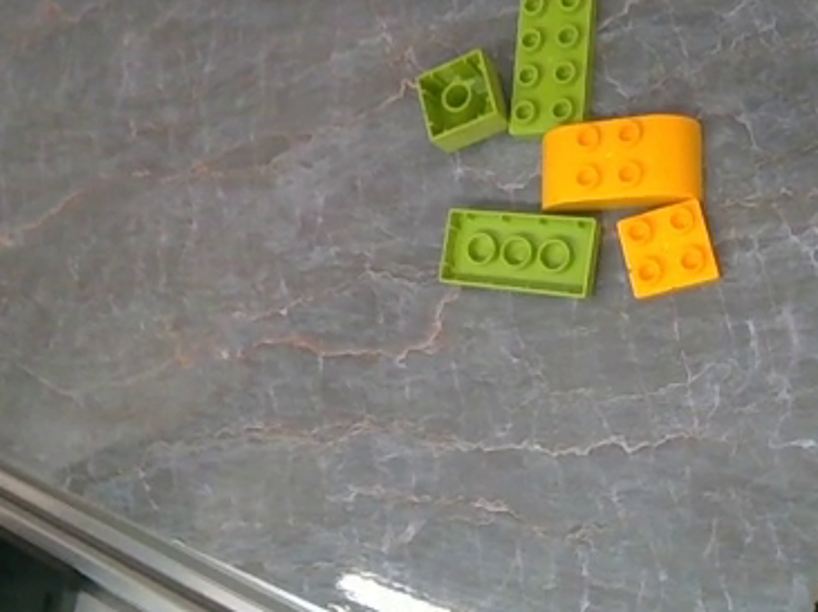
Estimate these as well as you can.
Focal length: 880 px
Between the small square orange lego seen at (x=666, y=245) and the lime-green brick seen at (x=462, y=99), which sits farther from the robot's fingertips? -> The lime-green brick
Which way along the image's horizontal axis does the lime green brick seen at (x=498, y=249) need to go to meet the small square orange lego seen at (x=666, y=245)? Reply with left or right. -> Right
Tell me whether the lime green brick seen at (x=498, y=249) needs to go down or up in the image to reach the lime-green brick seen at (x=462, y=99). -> Up
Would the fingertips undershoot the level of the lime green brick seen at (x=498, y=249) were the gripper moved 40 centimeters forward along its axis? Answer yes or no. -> No
